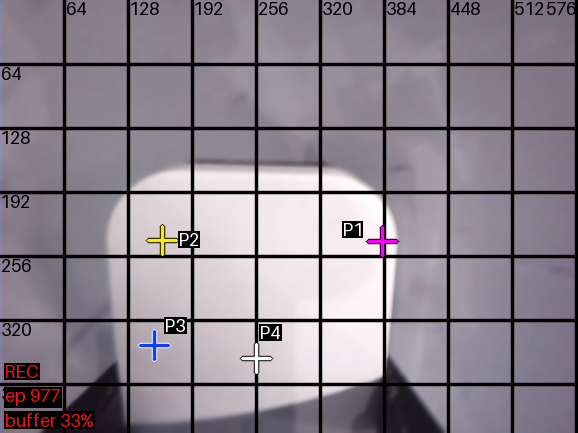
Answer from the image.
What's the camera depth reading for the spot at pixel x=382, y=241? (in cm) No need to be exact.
9 cm

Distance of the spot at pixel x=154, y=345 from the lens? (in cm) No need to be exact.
9 cm

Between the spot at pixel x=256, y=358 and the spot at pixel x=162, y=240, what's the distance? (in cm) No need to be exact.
3 cm

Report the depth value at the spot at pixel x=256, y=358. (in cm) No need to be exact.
9 cm

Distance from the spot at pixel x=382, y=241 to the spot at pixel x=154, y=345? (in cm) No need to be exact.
5 cm

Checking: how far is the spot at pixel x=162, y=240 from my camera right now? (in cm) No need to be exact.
9 cm

